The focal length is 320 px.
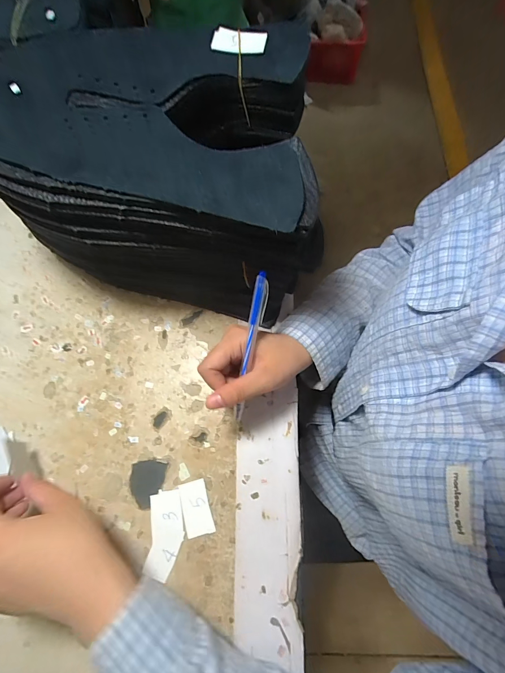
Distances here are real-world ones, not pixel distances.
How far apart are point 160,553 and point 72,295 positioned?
288 millimetres

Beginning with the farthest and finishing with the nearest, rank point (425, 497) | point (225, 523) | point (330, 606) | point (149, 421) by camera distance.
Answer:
point (330, 606) → point (149, 421) → point (225, 523) → point (425, 497)

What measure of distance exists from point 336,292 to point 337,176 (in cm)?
145.7

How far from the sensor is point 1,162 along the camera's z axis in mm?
233

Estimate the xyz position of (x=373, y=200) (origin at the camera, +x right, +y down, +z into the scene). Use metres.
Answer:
(0.601, -0.676, 1.605)

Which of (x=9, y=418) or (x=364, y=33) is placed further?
(x=364, y=33)

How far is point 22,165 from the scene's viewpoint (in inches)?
8.99

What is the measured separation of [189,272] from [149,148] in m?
0.103

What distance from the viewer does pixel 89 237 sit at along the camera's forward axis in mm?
259

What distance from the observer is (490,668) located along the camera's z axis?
172mm

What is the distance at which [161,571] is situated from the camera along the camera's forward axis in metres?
0.285

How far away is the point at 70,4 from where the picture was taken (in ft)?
0.967

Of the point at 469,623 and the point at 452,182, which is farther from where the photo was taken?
the point at 452,182

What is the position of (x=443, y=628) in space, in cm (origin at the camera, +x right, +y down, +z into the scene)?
(12.6, 19.3, 21.4)

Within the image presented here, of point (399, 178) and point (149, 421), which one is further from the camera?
point (399, 178)

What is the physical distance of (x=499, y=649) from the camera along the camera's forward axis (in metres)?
0.171

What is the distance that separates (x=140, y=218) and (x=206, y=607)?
1.063 ft

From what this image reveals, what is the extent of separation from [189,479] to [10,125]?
12.97 inches

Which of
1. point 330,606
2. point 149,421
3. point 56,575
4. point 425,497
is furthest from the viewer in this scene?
point 330,606

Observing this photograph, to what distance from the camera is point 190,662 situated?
20.2cm

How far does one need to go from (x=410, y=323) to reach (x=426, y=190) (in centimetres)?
188.2

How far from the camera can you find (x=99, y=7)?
0.305 meters

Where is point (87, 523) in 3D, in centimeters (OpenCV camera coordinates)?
(-12.0, 13.6, 23.6)
